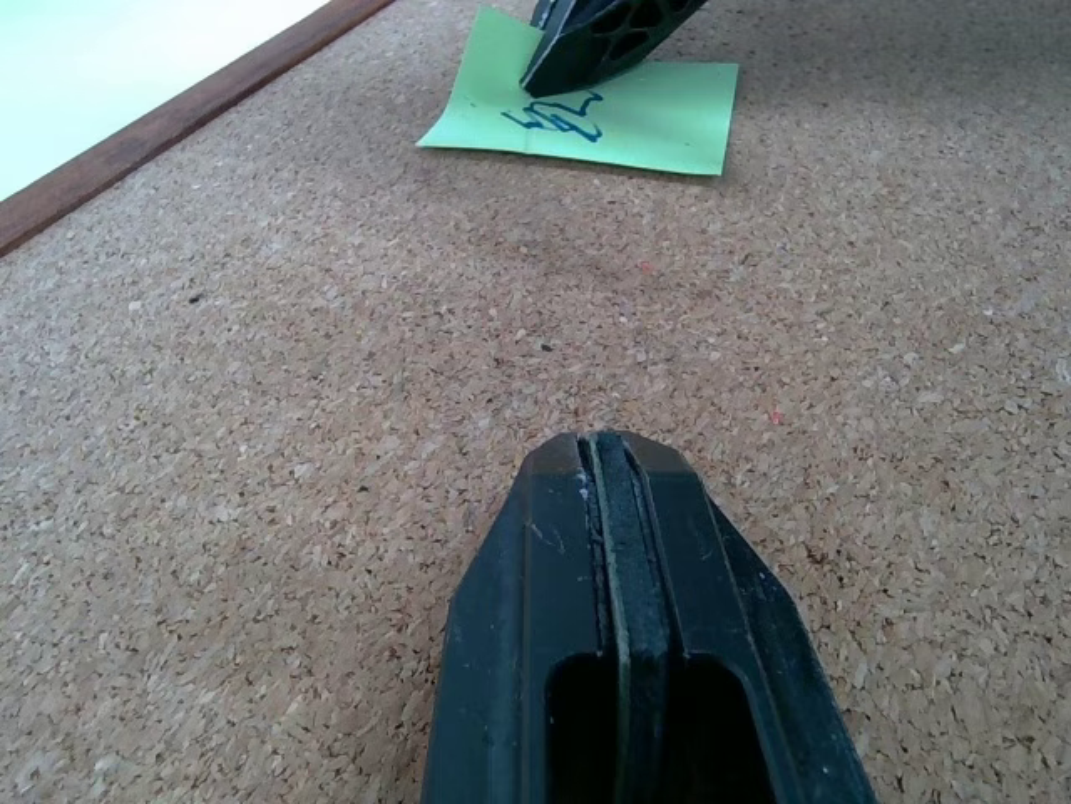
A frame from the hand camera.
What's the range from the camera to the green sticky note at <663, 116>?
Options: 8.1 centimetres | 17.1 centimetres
17.1 centimetres

